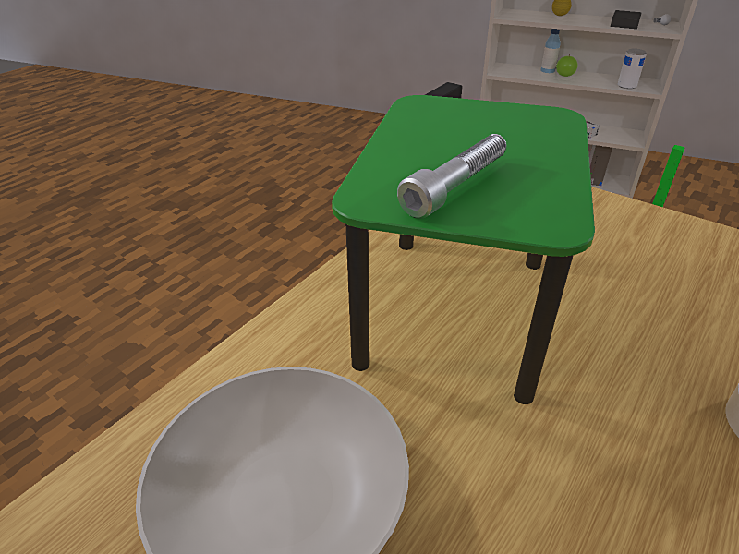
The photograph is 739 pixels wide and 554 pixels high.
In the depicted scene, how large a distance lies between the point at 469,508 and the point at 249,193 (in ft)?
7.765

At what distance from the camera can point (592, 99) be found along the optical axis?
215.8 centimetres

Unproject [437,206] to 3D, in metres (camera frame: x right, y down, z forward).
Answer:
(0.048, -0.050, 0.388)

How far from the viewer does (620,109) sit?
2143mm

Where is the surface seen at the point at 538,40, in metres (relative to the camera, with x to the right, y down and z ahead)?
(0.644, -0.905, 2.104)

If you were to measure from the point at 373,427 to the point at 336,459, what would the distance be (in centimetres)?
4.0

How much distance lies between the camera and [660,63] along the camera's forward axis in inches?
78.82

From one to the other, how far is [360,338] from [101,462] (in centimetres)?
23.7

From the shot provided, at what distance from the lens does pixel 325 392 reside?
468mm

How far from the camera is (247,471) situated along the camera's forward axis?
17.24 inches

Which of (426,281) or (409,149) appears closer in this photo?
(409,149)

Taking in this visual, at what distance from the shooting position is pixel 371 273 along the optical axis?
642 millimetres

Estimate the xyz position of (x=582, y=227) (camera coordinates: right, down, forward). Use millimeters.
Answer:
(149, -35, 387)

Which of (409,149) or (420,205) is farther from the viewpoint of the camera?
(409,149)

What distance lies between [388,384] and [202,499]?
0.185 m

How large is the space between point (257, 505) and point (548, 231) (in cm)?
29.4

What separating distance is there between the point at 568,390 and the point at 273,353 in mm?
281

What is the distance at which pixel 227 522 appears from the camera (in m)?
0.405

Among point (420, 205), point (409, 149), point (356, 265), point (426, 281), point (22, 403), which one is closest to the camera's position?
point (420, 205)

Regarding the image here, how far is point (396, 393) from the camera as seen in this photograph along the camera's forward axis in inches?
19.80

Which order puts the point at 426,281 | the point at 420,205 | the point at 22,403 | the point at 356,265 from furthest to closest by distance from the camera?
the point at 22,403 → the point at 426,281 → the point at 356,265 → the point at 420,205

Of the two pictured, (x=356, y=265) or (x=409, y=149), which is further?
(x=409, y=149)

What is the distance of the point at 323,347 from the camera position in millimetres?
549
